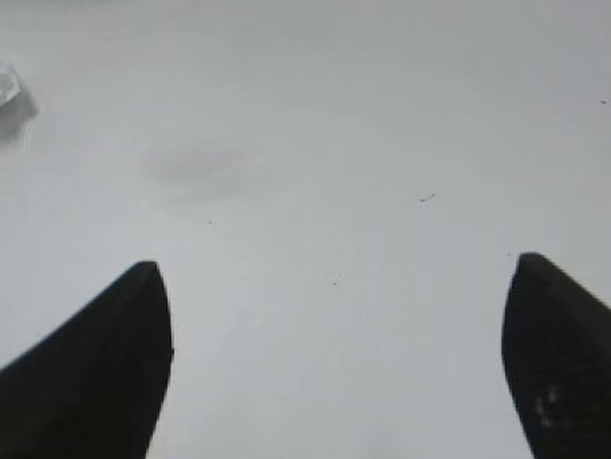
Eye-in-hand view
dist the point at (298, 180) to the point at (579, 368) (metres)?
0.264
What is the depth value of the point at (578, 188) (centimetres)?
34.2
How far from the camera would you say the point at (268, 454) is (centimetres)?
29.9
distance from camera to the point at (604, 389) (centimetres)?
8.4
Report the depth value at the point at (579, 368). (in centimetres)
9.1
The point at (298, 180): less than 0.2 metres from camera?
no
